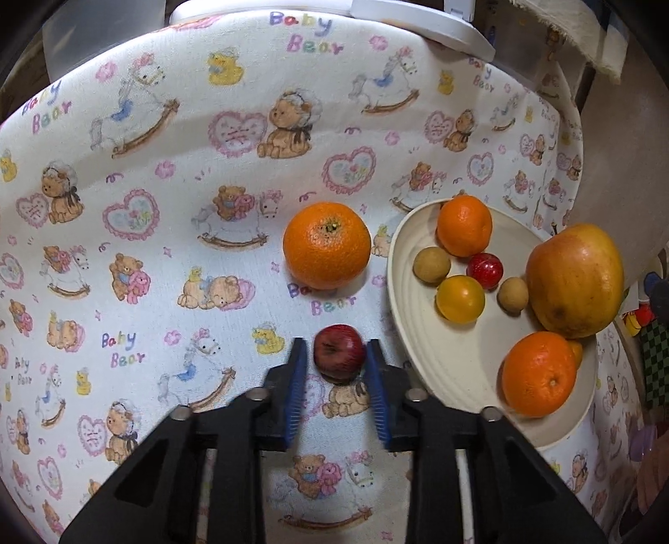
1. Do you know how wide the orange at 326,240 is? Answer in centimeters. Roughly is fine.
5 cm
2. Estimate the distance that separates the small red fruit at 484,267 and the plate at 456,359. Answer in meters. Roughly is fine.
0.07 m
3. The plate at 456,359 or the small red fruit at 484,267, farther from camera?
the small red fruit
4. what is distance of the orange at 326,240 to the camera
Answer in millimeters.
129 mm
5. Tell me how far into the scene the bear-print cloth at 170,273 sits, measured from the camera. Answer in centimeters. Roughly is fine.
14 cm
